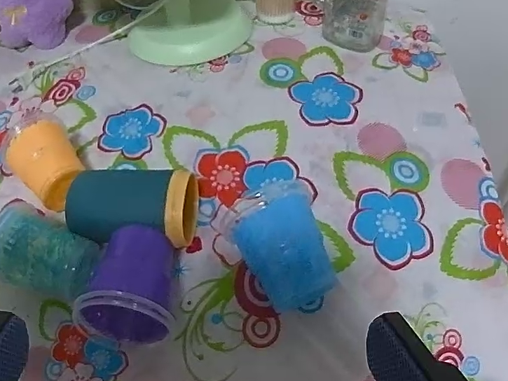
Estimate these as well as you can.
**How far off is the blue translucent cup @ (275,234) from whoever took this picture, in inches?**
Somewhere near 12.0in.

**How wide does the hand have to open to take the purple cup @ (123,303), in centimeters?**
5.8cm

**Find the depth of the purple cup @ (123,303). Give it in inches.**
The purple cup @ (123,303) sits about 10.7in away.

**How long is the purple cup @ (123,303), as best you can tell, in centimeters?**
It measures roughly 9.3cm.

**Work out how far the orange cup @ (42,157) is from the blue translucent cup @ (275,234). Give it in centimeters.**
22.6cm

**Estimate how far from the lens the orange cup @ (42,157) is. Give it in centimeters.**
Maybe 38.7cm.

